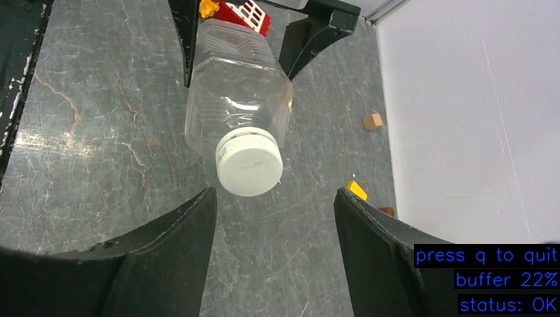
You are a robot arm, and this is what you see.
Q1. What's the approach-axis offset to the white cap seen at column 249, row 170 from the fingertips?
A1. 0.8 inches.

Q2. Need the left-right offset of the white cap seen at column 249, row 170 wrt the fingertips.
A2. 0.6 inches to the left.

